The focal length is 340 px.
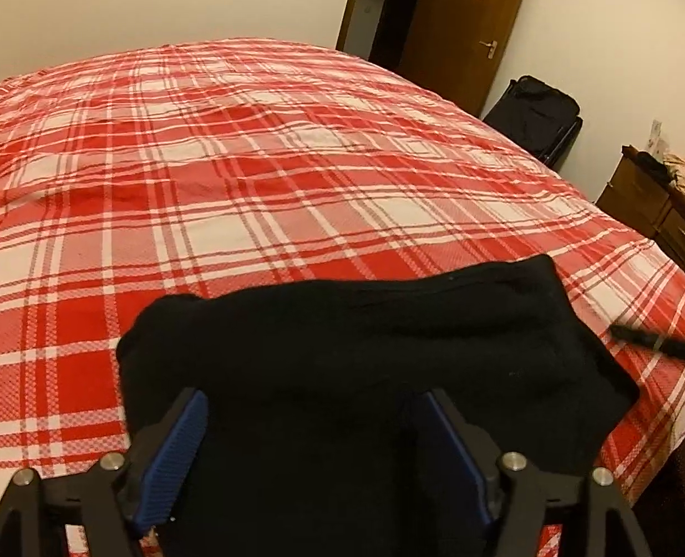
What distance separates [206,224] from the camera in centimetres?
23.5

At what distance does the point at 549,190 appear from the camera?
19.93 inches

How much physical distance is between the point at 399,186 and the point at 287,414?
0.917 ft

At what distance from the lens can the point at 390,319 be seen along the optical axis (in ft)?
0.511

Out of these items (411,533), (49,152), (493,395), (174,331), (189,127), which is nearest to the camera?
(411,533)

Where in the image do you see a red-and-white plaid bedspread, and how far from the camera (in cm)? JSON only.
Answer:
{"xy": [211, 175], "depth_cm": 28.7}

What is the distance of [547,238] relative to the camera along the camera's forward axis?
35.1cm

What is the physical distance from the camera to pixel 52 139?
0.917 feet

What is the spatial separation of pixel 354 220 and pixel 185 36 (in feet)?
6.895

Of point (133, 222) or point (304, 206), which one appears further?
point (304, 206)

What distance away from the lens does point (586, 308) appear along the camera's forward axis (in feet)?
0.858

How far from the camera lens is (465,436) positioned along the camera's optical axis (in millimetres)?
81

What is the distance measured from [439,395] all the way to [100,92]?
68.8 cm

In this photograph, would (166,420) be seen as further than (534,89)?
No

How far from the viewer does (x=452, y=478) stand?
0.252 feet

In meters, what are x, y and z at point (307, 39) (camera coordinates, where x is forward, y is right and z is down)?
(1.953, -0.200, -1.694)

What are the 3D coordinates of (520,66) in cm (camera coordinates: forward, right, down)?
(185.8, 131.7, -154.2)

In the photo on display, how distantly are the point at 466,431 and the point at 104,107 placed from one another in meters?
0.575
